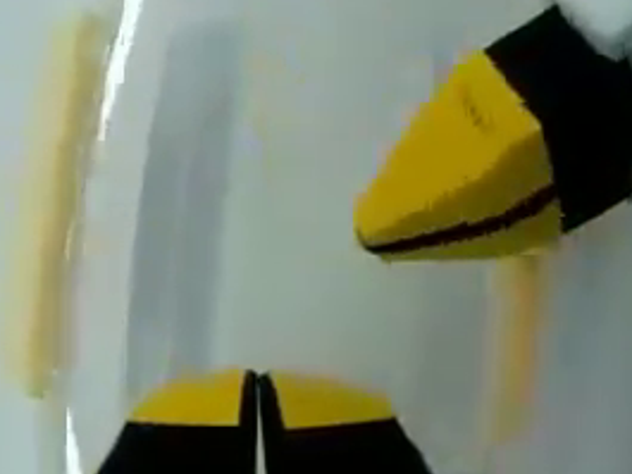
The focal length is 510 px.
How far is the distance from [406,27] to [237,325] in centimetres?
16.8

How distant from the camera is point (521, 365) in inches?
8.83

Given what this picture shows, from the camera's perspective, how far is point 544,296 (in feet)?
0.755

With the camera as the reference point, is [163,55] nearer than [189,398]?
No

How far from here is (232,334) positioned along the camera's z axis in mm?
210

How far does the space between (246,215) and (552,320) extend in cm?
15.7

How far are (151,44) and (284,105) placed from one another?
7.4cm

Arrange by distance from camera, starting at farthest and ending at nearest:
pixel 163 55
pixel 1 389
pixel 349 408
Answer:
pixel 163 55, pixel 1 389, pixel 349 408

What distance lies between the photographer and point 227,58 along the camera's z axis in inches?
8.90

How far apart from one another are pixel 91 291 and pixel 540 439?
224 millimetres

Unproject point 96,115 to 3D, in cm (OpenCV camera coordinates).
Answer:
(-10.2, -5.5, 21.5)

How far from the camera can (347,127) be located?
0.229m

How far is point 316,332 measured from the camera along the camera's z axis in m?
0.215

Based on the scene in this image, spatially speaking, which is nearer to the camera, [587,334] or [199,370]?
[199,370]

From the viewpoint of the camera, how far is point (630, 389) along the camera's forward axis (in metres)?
0.230

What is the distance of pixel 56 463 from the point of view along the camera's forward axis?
0.627 feet

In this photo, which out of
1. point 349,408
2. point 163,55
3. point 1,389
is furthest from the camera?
point 163,55

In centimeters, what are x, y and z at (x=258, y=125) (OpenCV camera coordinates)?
(-2.6, -5.1, 22.4)

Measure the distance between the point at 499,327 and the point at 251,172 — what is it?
0.448 feet

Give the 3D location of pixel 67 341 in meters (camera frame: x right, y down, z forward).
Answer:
(-0.106, 0.050, 0.200)

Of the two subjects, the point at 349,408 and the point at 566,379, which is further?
the point at 566,379

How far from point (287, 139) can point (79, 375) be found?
14.2 cm

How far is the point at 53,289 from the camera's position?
0.202 m
